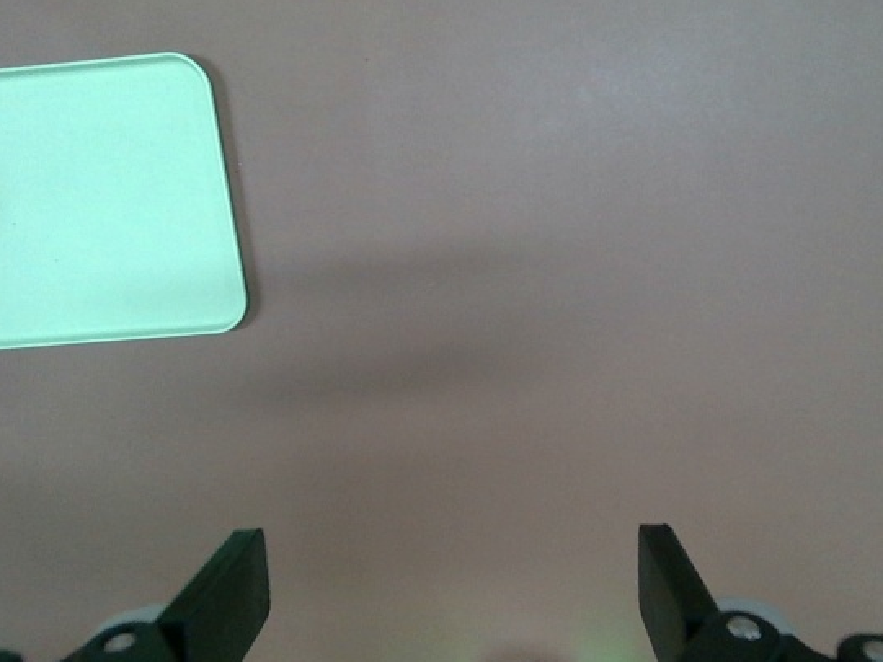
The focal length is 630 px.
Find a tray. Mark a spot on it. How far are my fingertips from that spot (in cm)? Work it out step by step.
Where the fingertips would meet: at (453, 535), depth ≈ 16.4 cm
Tray: at (105, 237), depth ≈ 61.9 cm
Forward = object depth − fingertip depth = 61.9 − 16.4 = 45.5 cm
Right of the fingertips ≈ -37.5 cm
Down from the fingertips ≈ -12.8 cm
Total distance = √(forward² + right² + down²) = √(45.5² + (-37.5)² + (-12.8)²) = 60.3 cm
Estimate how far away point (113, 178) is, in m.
0.605
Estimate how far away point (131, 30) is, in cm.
57.5
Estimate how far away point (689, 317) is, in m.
0.611
